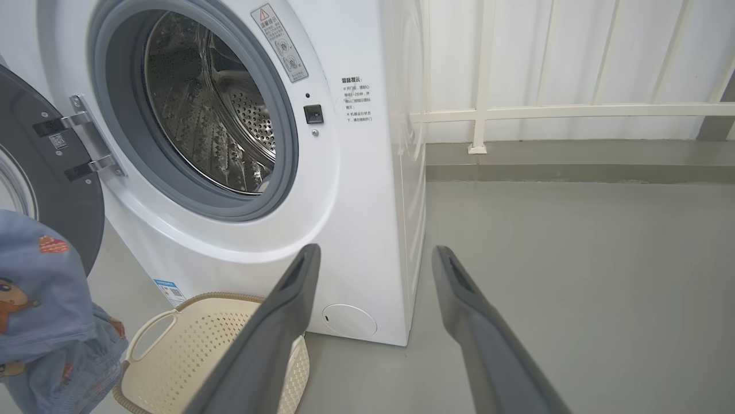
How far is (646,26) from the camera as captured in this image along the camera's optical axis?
2.692ft

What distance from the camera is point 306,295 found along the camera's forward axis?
8.2 centimetres

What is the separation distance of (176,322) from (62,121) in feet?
1.241

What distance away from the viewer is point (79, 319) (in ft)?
0.740

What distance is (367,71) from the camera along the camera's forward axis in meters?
0.285

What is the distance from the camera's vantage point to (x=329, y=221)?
0.399 metres

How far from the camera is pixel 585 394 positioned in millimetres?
422

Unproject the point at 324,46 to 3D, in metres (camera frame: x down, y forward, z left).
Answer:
(-0.162, 0.282, 0.044)

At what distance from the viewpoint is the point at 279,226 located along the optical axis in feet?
1.479

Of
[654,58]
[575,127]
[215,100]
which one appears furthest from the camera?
[575,127]

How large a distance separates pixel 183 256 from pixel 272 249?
196 millimetres

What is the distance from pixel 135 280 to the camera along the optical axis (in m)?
0.813

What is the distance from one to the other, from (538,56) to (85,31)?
44.96 inches

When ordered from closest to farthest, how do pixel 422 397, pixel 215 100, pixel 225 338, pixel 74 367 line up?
pixel 74 367
pixel 422 397
pixel 225 338
pixel 215 100

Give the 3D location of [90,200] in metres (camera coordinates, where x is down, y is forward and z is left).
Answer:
(-0.010, 0.429, 0.442)

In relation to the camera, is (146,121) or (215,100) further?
(215,100)

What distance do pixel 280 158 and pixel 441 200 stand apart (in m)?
0.728

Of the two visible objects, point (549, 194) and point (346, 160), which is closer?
point (346, 160)

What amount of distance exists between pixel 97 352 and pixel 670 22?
1481 millimetres

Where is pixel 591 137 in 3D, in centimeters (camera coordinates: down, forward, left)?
(-27.2, 106.9, -86.1)

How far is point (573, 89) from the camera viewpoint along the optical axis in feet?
3.148

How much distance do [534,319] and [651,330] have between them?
19.8 centimetres
